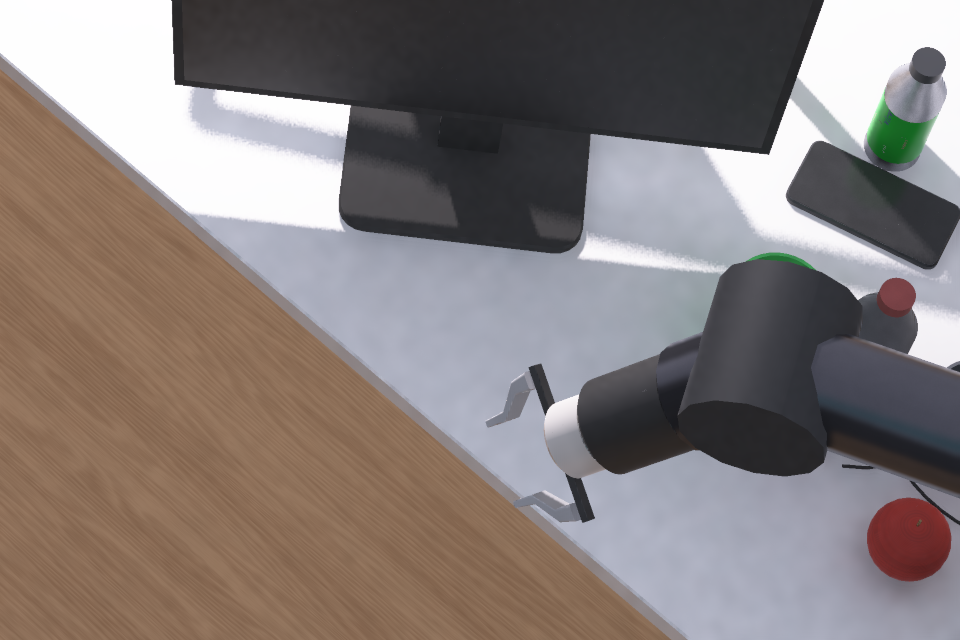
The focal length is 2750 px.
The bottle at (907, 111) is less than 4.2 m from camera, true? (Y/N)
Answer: Y
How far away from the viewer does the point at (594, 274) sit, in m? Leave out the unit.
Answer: 2.45
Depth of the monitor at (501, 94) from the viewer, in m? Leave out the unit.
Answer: 2.37
